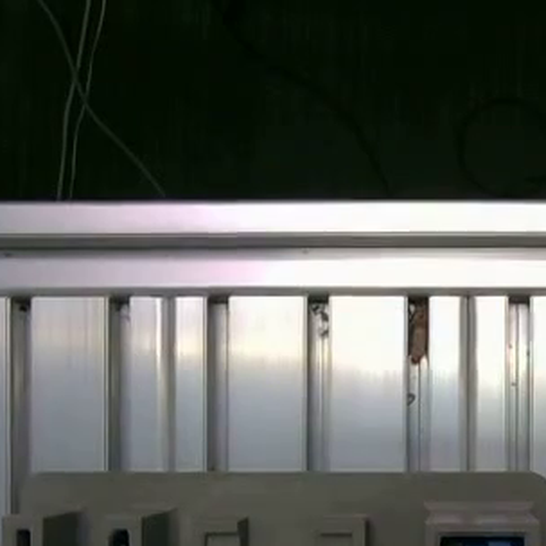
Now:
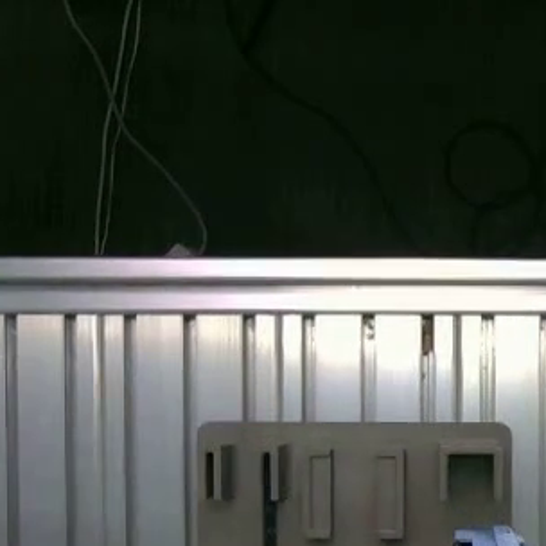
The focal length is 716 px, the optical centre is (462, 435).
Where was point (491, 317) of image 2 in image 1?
[525, 299]
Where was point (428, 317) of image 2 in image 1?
[419, 299]
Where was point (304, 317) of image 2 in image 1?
[211, 299]
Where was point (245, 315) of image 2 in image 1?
[112, 297]
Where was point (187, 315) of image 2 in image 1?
[17, 298]
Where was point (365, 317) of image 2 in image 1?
[313, 299]
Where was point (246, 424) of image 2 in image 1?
[109, 481]
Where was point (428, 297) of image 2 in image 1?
[419, 266]
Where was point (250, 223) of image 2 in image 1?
hidden
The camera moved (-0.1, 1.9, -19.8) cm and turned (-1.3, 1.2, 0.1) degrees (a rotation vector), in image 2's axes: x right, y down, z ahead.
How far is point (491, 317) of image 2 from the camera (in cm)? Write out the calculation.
Same point in image 1: (525, 299)
Lens distortion: small
With the camera's turn undone = (525, 299) rotated by (1.3, -1.2, -0.1) degrees = (510, 282)
Disparity in y = 282 - 317 = -35 px
Pixels from centre = 282 - 435 = -153 px
Depth = (focal length × move down - pixels from centre × move ahead) / disparity = (716 × 1.9 - (-153) × (-19.8)) / (-35) = (1360.4 - 3029.4) / (-35) = -1669 / (-35) = 47.7 cm
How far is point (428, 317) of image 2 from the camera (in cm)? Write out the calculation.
Same point in image 1: (419, 299)
Lens distortion: small
With the camera's turn undone = (419, 299) rotated by (1.3, -1.2, -0.1) degrees = (403, 282)
Disparity in y = 282 - 317 = -35 px
Pixels from centre = 282 - 435 = -153 px
Depth = (focal length × move down - pixels from centre × move ahead) / disparity = (716 × 1.9 - (-153) × (-19.8)) / (-35) = (1360.4 - 3029.4) / (-35) = -1669 / (-35) = 47.7 cm
